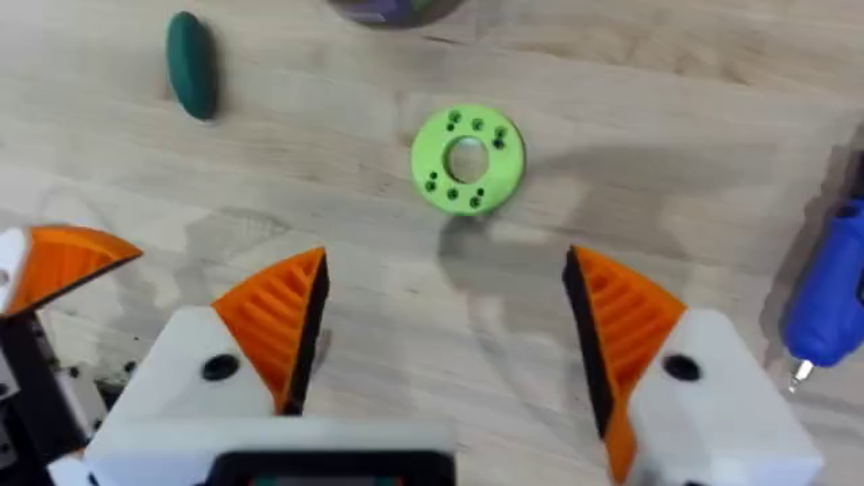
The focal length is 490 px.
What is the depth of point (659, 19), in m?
0.373
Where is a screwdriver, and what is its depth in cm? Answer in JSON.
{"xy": [824, 330], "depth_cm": 33.2}
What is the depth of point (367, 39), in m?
0.416
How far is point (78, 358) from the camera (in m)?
0.499
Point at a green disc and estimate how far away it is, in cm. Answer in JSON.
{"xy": [461, 122], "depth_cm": 38.7}
